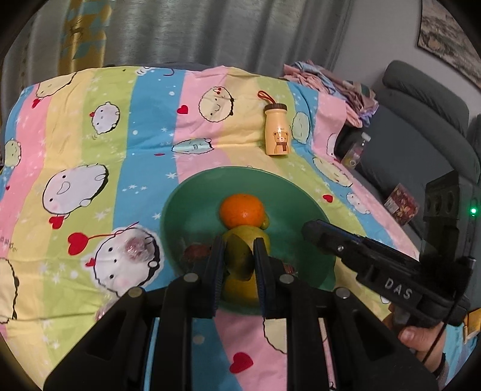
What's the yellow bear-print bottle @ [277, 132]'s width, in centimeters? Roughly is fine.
6

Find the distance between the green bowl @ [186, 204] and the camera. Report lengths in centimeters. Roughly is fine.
23

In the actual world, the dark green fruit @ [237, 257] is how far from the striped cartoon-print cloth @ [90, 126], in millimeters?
443

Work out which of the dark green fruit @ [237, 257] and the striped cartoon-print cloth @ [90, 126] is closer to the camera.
dark green fruit

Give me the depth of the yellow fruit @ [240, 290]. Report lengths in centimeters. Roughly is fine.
17

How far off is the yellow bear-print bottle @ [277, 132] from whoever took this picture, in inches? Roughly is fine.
17

